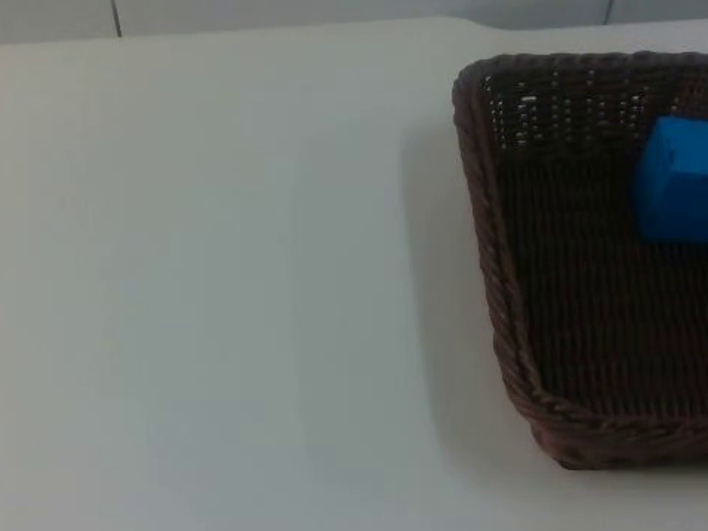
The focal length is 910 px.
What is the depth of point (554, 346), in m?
0.500
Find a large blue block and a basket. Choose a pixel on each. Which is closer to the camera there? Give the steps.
Large blue block: pixel (689, 180), depth ≈ 50.5 cm
Basket: pixel (517, 367), depth ≈ 42.0 cm
Depths: 42.0 < 50.5
Answer: basket
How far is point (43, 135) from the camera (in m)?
0.660
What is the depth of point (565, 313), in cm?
51.5
